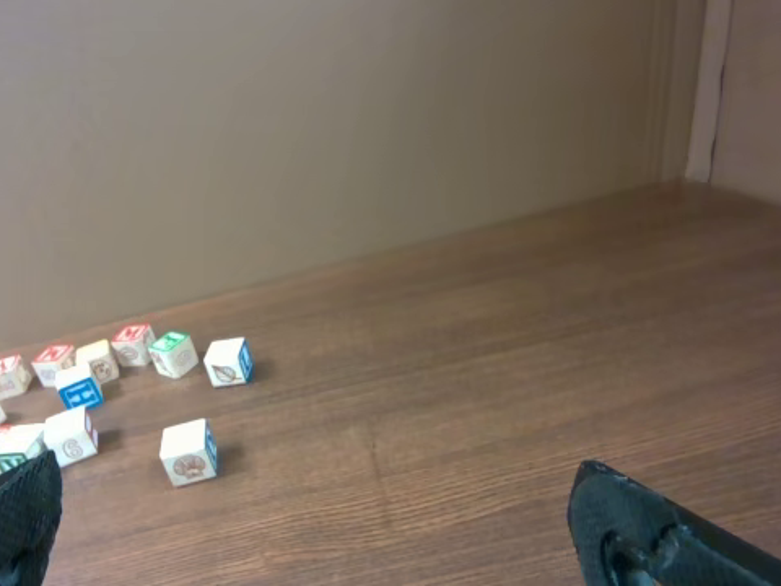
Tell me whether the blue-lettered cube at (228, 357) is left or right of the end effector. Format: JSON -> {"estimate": "left"}
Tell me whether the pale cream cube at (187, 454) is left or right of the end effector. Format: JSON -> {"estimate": "left"}
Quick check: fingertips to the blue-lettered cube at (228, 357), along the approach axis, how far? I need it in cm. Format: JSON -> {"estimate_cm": 30.8}
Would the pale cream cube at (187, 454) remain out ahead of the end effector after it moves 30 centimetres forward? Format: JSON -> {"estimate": false}
